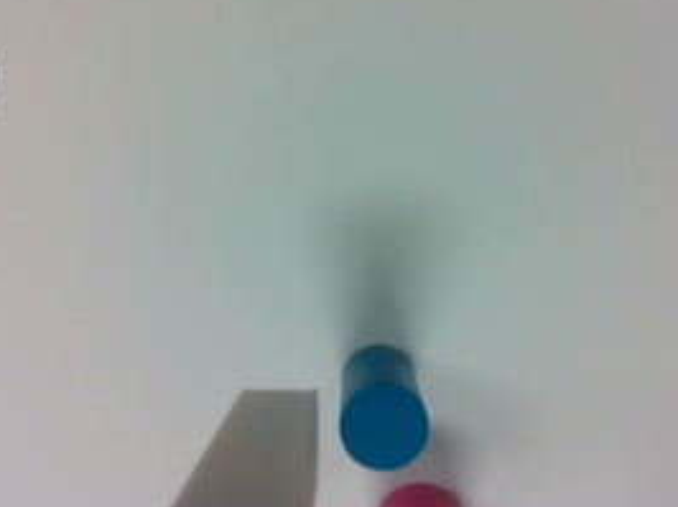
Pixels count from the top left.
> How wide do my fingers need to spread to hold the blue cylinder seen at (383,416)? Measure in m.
0.026 meters
